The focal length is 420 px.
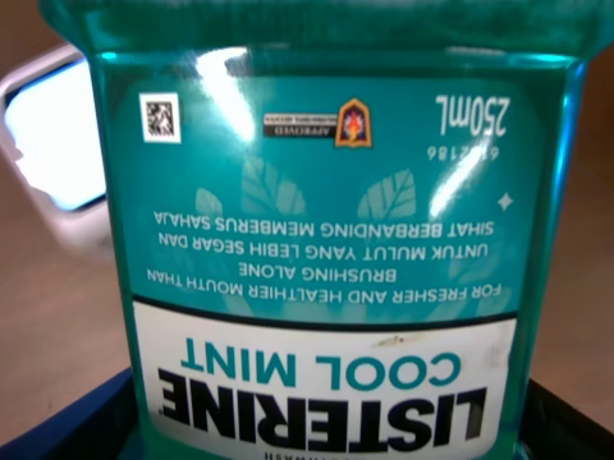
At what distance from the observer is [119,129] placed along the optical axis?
59mm

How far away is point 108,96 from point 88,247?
1.004 feet

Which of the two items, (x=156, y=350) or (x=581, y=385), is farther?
(x=581, y=385)

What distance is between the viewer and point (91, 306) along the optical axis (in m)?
0.322

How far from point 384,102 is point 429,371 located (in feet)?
0.126

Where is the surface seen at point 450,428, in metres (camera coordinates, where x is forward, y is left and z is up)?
(0.063, -0.022, -0.031)

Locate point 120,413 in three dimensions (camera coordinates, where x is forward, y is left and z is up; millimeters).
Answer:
(77, 34, -34)

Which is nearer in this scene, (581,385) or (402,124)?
(402,124)

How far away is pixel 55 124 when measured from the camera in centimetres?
25.4

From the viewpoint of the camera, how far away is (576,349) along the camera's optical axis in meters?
0.275

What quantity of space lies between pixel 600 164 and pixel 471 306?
30.8 centimetres

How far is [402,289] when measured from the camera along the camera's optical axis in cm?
5.6

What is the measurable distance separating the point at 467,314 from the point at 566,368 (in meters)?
0.278

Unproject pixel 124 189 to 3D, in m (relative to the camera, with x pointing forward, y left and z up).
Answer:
(0.062, 0.027, 0.006)

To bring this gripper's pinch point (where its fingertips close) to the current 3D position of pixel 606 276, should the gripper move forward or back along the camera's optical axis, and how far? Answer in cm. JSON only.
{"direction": "forward", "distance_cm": 18.4}

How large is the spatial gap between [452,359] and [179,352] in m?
0.041

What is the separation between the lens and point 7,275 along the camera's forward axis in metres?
0.334

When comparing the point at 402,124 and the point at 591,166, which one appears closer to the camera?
the point at 402,124

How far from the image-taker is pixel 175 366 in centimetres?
6.6

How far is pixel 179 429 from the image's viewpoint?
2.72 inches

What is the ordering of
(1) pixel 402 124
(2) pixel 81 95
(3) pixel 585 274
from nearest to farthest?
(1) pixel 402 124 → (2) pixel 81 95 → (3) pixel 585 274

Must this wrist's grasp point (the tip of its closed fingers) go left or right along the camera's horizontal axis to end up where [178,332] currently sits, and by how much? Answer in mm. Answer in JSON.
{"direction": "left", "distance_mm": 23}

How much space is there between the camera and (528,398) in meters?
0.073

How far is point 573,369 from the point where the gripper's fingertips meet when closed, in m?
0.259

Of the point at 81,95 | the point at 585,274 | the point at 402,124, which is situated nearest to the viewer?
the point at 402,124

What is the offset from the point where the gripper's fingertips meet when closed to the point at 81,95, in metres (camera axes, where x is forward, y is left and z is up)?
(0.157, 0.138, 0.115)
